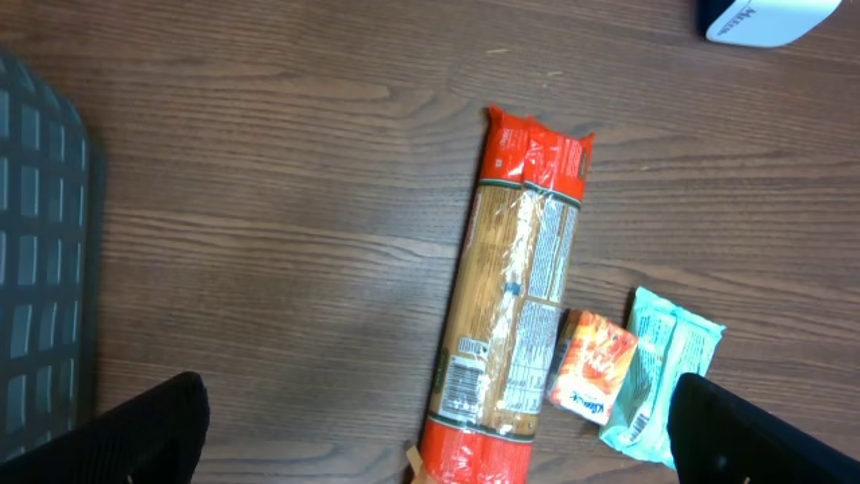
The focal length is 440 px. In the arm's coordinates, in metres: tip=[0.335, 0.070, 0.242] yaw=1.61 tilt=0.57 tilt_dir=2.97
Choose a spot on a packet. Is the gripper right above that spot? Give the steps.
Packet: pixel (679, 336)
Spot straight below the gripper: (387, 318)
Gap right in the picture ≈ 0.233 m
Gap up in the picture ≈ -0.013 m
Picture right, in the arm's axes = (cos(yaw), sin(yaw)) = (cos(1.61), sin(1.61)) = (-0.039, 0.999)
Picture up, in the arm's axes = (-sin(yaw), cos(yaw)) = (-0.999, -0.039)
Move = gap right * picture right + gap up * picture up = 0.233 * (-0.039, 0.999) + (-0.013) * (-0.999, -0.039) = (0.004, 0.233) m
Goal = tip + move = (0.335, 0.070) + (0.004, 0.233) = (0.339, 0.303) m
Distance to move = sqrt(0.004^2 + 0.233^2) = 0.233 m
Lined up (within 0.02 m)? 0.233 >= 0.02, so no
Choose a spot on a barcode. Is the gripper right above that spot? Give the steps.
Barcode: pixel (461, 395)
Spot straight below the gripper: (387, 318)
Gap right in the picture ≈ 0.053 m
Gap up in the picture ≈ -0.054 m
Picture right, in the arm's axes = (cos(yaw), sin(yaw)) = (cos(1.61), sin(1.61)) = (-0.039, 0.999)
Picture up, in the arm's axes = (-sin(yaw), cos(yaw)) = (-0.999, -0.039)
Move = gap right * picture right + gap up * picture up = 0.053 * (-0.039, 0.999) + (-0.054) * (-0.999, -0.039) = (0.052, 0.055) m
Goal = tip + move = (0.335, 0.070) + (0.052, 0.055) = (0.387, 0.125) m
Distance to move = sqrt(0.052^2 + 0.055^2) = 0.076 m
Lined up (within 0.02 m)? 0.076 >= 0.02, so no
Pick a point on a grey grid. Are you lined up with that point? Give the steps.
Grey grid: pixel (43, 135)
Spot straight below the gripper: (387, 318)
Gap right in the picture ≈ -0.205 m
Gap up in the picture ≈ 0.109 m
Picture right, in the arm's axes = (cos(yaw), sin(yaw)) = (cos(1.61), sin(1.61)) = (-0.039, 0.999)
Picture up, in the arm's axes = (-sin(yaw), cos(yaw)) = (-0.999, -0.039)
Move = gap right * picture right + gap up * picture up = -0.205 * (-0.039, 0.999) + 0.109 * (-0.999, -0.039) = (-0.101, -0.209) m
Goal = tip + move = (0.335, 0.070) + (-0.101, -0.209) = (0.234, -0.139) m
Distance to move = sqrt((-0.101)^2 + (-0.209)^2) = 0.232 m
Lined up (within 0.02 m)? 0.232 >= 0.02, so no
